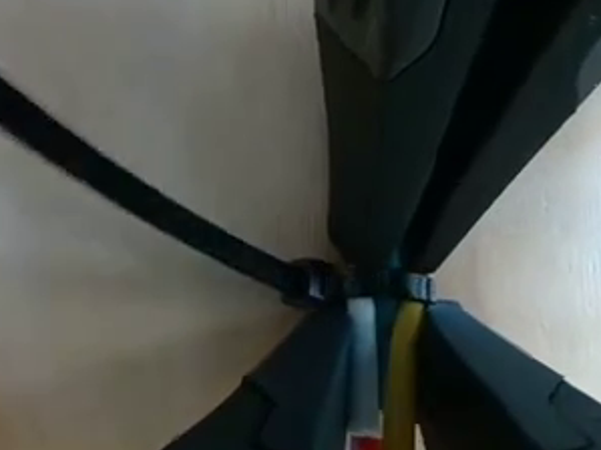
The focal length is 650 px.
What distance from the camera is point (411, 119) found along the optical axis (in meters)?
0.078

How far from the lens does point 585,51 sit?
0.075 m

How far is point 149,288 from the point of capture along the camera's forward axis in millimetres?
105

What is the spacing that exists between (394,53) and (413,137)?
13 millimetres

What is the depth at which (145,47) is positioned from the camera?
111mm

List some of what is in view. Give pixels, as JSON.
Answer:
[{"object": "cables", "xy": [398, 388]}]

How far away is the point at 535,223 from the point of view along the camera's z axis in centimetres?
11.7

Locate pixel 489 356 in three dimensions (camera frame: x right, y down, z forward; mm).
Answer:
(23, 16, 79)

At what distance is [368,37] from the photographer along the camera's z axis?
0.072 m

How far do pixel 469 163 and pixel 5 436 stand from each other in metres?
0.077

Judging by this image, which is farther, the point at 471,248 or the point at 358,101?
the point at 471,248

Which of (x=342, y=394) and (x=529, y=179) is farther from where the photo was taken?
(x=529, y=179)

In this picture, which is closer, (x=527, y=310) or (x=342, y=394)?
(x=342, y=394)

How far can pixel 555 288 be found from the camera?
0.116m

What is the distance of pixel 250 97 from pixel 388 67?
0.045 m

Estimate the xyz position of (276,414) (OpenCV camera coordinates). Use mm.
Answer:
(-2, 19, 66)

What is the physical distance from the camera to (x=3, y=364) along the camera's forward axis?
0.324 ft
